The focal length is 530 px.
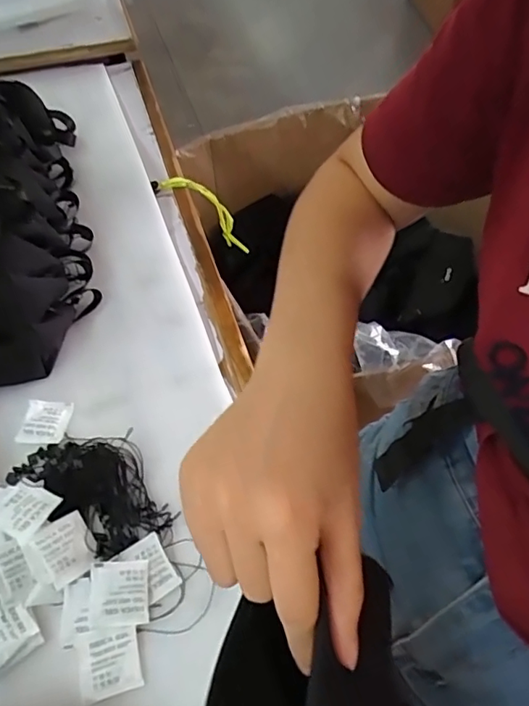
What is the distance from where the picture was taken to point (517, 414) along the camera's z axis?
26.7 centimetres

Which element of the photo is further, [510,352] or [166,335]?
[166,335]

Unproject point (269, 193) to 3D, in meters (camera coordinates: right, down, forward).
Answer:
(0.010, -0.336, 1.131)

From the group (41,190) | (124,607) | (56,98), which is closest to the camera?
(124,607)

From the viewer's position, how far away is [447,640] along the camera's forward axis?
321mm

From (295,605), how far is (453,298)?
866mm

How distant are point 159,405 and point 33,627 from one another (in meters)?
0.187

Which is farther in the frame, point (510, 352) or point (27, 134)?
point (27, 134)

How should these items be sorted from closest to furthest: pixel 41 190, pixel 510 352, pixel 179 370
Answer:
pixel 510 352 < pixel 179 370 < pixel 41 190

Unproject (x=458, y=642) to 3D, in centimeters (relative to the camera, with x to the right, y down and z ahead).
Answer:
(11.5, 17.1, 31.6)

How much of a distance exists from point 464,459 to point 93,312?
360mm

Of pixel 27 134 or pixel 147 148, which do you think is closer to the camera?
pixel 27 134

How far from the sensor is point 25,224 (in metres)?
0.494

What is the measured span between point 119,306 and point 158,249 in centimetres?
9.1

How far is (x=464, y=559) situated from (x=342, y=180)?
0.258 metres

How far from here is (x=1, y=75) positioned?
0.731 metres

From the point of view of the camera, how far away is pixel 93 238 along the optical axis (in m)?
0.567

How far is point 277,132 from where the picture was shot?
1050 mm

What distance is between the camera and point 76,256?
539 millimetres

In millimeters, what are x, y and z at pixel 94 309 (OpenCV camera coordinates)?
(-166, -43, 522)

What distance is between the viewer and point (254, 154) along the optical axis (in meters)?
1.045

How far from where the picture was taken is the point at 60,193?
58.0cm

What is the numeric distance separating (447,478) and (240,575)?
17.6 centimetres
